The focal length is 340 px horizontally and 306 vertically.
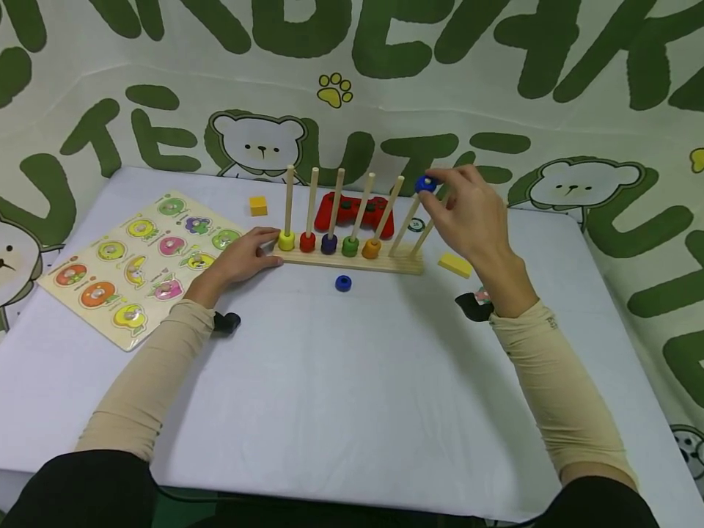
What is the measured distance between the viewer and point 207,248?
0.592 m

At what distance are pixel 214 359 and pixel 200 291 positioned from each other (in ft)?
0.399

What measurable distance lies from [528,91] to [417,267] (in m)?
0.341

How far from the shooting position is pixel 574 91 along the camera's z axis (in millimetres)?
536

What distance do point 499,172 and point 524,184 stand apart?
0.067m

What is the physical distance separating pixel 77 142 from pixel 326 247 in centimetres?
45.8

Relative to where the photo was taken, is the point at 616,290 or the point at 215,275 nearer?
the point at 215,275

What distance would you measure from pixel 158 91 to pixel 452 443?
76.1cm

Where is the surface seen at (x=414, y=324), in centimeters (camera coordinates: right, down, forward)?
(10.4, 11.3, 58.7)

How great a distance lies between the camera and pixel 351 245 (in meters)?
0.597

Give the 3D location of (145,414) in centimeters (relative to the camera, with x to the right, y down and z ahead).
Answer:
(-21.8, 17.6, 33.8)

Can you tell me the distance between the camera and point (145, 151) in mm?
653

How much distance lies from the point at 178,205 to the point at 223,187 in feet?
0.342

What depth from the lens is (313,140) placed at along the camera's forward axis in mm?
632

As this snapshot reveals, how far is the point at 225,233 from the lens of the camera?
618 mm

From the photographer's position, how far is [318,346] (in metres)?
0.531

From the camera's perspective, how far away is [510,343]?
16.05 inches

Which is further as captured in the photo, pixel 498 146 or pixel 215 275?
pixel 498 146

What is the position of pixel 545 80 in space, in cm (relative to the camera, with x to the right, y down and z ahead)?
(27.6, -29.3, 52.1)

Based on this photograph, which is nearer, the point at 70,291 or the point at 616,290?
the point at 70,291

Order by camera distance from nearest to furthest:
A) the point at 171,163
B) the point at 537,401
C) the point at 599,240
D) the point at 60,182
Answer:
the point at 537,401
the point at 60,182
the point at 171,163
the point at 599,240

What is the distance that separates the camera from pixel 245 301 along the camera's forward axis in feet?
1.796

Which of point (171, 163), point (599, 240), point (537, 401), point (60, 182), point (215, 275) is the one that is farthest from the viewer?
point (599, 240)
